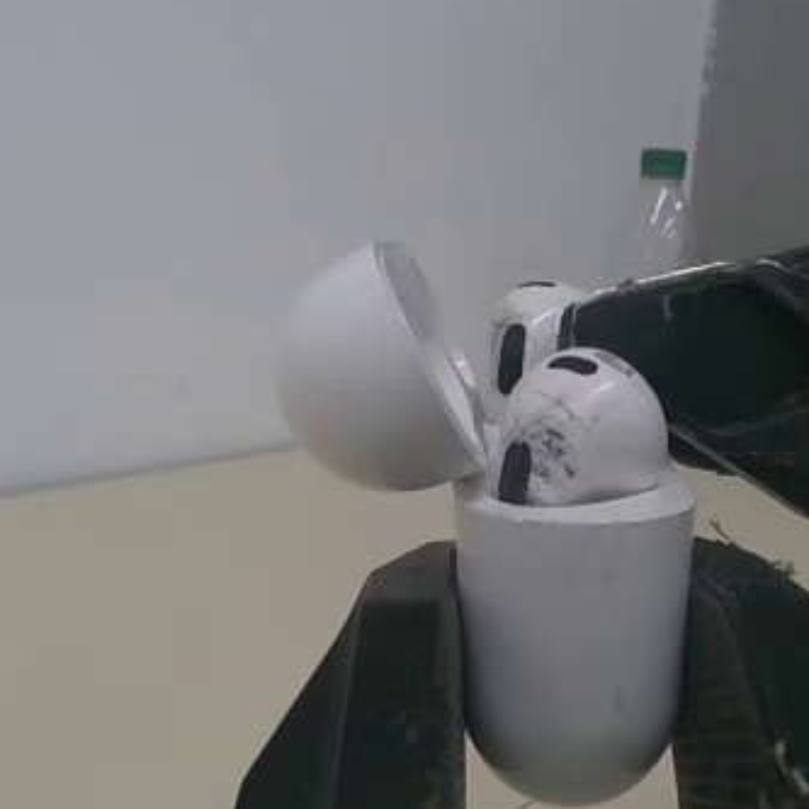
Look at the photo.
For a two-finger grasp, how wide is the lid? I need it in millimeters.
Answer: Roughly 15 millimeters
